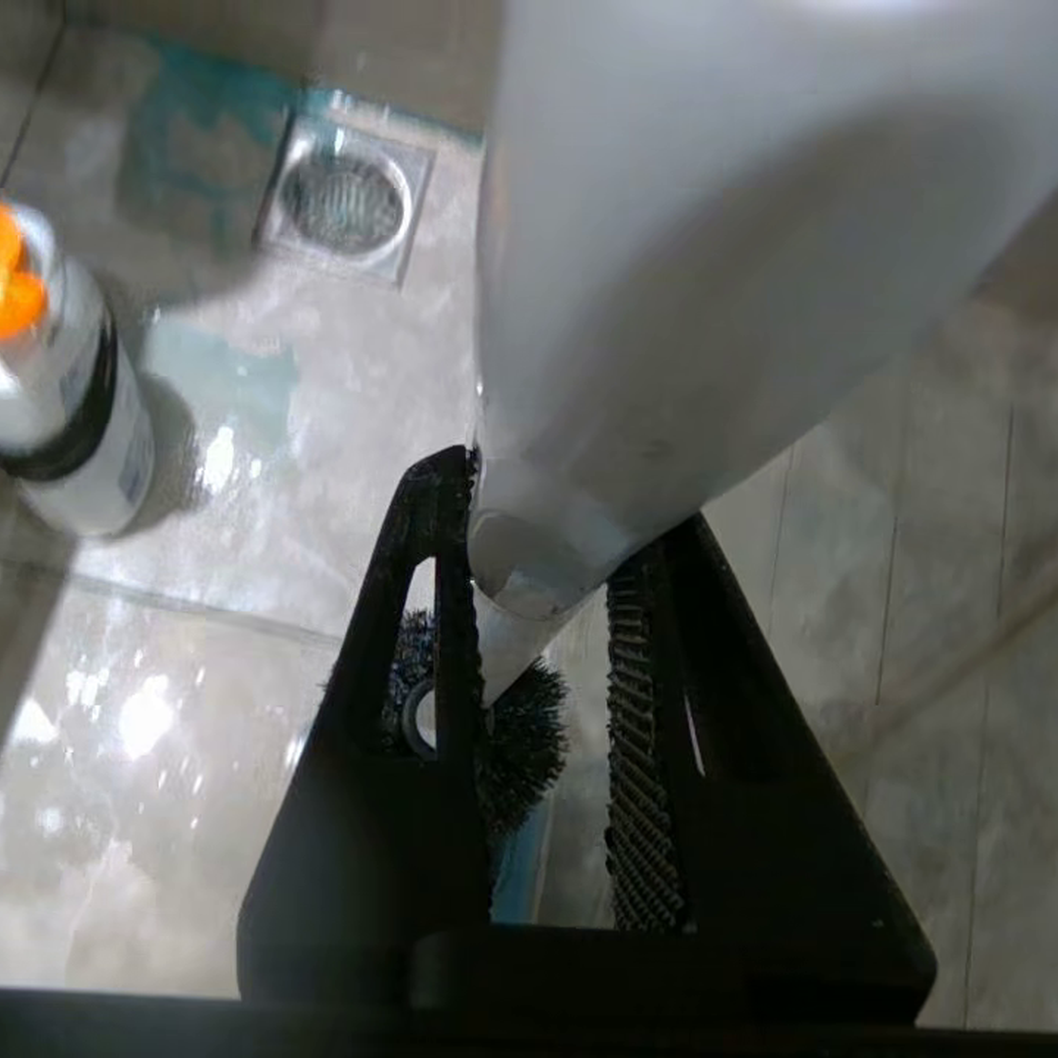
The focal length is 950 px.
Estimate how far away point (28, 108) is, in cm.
63.1
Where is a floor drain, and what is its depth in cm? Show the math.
Position in the image: (340, 193)
Endpoints: (283, 182), (399, 224)
Size in the image = √((399 - 283)² + (224 - 182)²) = 123 px
Actual size ≈ 8.3 cm
Depth = focal length × actual size / size in the image = 950 × 8.3 / 123 = 64.1 cm
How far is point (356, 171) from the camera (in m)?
0.633
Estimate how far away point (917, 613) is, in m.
0.628
